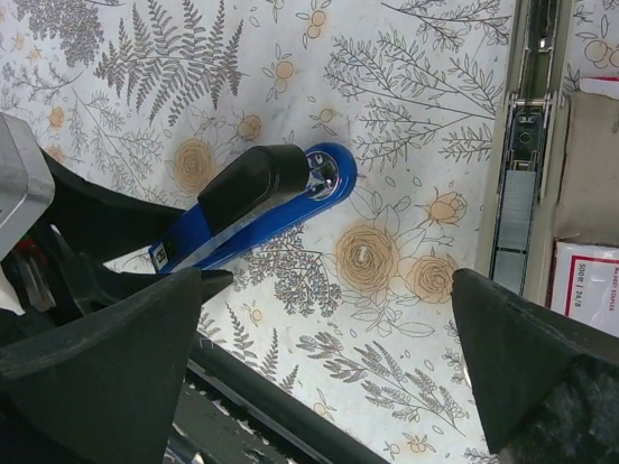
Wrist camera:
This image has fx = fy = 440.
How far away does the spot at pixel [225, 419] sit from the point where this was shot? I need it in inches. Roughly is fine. 13
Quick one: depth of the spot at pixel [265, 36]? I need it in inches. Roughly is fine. 11
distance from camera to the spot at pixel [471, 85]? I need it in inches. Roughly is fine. 9
